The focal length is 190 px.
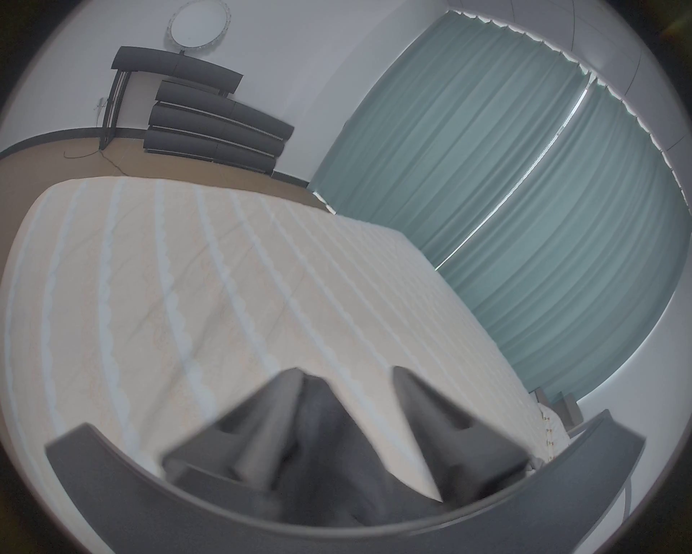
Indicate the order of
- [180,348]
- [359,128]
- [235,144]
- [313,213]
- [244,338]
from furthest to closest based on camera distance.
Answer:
[359,128] > [235,144] > [313,213] > [244,338] > [180,348]

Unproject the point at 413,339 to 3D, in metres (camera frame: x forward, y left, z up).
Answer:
(0.380, -0.148, -0.138)

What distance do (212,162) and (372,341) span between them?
1820 millimetres

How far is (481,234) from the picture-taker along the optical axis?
43.43 inches

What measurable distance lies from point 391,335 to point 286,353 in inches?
8.51

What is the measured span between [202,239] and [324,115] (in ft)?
6.378

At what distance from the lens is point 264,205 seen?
40.6 centimetres

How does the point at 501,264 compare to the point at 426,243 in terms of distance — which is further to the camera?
the point at 426,243

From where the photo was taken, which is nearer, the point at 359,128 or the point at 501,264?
the point at 501,264

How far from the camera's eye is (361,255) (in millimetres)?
529

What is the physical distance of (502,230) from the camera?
101.1 cm

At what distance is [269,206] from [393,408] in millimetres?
475

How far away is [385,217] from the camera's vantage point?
1530 mm

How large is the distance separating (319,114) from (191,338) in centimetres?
206.4

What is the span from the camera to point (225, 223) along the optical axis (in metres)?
0.288

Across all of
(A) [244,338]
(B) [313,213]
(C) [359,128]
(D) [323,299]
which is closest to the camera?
(A) [244,338]

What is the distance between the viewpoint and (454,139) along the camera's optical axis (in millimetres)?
1089

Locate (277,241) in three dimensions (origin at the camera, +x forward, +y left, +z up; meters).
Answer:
(0.342, 0.129, 0.067)

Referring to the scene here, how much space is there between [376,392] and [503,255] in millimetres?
1340

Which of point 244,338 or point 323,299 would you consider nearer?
point 244,338

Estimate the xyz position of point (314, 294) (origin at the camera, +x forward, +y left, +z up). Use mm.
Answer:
(302, 50, -30)

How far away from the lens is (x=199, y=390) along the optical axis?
0.407 ft

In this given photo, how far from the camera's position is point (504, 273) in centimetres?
103.9
